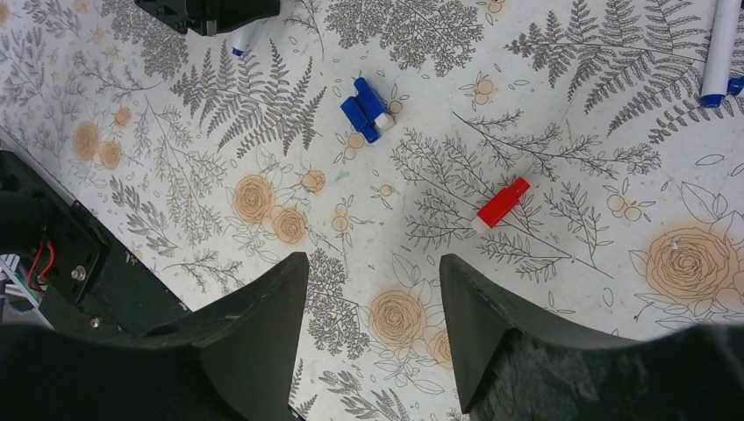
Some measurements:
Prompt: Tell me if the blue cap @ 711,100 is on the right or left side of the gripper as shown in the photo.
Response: Right

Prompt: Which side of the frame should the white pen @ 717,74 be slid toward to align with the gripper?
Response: Left

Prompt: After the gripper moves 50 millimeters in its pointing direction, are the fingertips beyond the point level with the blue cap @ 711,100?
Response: Nope

